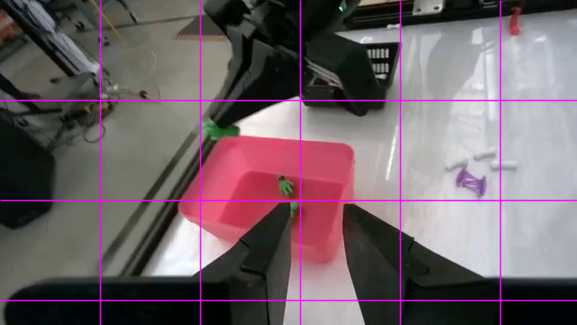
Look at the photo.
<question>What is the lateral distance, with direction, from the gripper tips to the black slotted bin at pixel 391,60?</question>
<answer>14.5 cm right</answer>
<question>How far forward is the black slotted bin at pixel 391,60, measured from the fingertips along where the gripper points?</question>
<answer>38.6 cm</answer>
